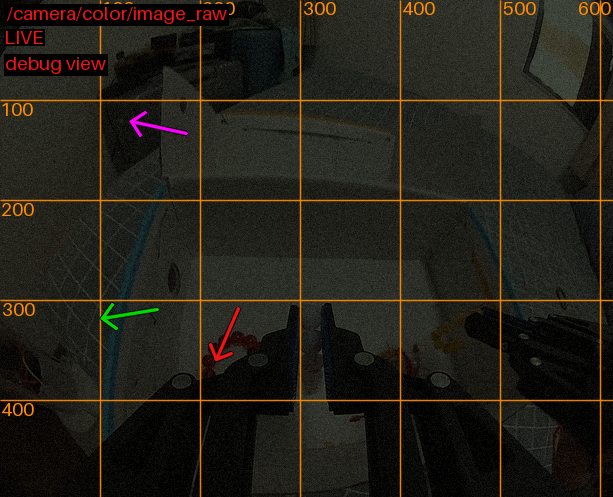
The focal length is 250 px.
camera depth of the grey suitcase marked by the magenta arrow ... 0.44 m.
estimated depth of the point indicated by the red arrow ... 0.22 m.
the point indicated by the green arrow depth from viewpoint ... 0.21 m.
